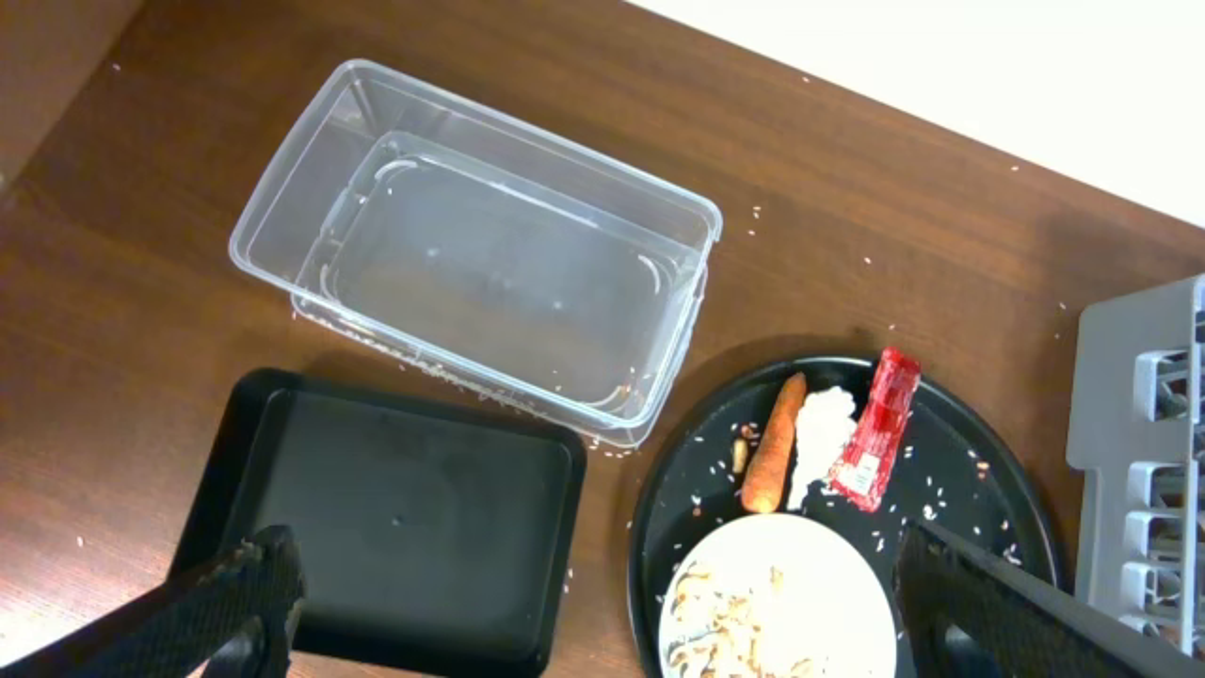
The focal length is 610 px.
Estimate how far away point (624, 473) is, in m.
0.504
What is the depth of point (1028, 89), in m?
0.564
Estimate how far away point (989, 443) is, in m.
0.529
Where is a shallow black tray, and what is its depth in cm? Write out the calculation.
Position in the image: (424, 490)
Opposite edges: (198, 492), (565, 566)
Size in pixels = sqrt((565 - 198)^2 + (566 - 492)^2) = 374 px
Physical size ≈ 27.5 cm
Depth = focal length * physical size / size in pixels = 610 * 27.5 / 374 = 44.9 cm
